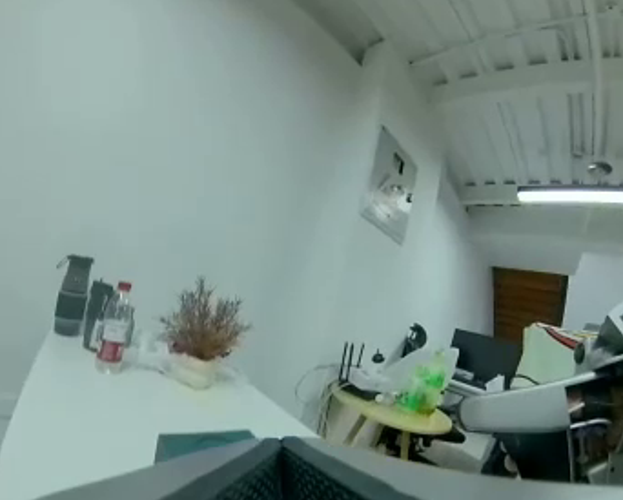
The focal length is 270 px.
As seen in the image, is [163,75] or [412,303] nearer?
[163,75]

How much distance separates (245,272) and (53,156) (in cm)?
98.8

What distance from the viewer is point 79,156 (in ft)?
2.805

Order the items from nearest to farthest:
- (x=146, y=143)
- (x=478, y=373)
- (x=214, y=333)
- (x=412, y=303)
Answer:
1. (x=214, y=333)
2. (x=146, y=143)
3. (x=412, y=303)
4. (x=478, y=373)

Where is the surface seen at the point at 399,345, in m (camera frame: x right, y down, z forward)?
(0.714, 0.743, 2.062)

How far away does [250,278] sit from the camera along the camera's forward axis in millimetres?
1389

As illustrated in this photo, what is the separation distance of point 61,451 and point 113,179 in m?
1.017

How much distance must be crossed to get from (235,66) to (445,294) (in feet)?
10.710

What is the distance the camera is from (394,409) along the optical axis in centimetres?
116.6

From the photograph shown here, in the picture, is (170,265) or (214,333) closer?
(214,333)

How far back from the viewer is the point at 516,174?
304.6 cm

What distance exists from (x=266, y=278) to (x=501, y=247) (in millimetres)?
4359

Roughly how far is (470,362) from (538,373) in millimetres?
1812

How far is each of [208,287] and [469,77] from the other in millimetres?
2599

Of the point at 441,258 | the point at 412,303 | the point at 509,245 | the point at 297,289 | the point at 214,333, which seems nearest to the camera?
the point at 214,333

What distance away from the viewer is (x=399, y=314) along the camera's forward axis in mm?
2018

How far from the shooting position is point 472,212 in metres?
4.126

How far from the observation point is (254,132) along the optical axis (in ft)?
4.633

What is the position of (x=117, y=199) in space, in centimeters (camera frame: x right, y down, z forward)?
(-77.0, -22.6, 96.4)

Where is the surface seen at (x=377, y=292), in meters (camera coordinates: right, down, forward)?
(0.443, 0.277, 1.794)

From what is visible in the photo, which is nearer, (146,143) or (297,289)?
(146,143)

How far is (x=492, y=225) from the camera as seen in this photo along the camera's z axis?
387.1 cm

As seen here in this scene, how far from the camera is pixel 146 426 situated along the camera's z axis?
0.400 meters
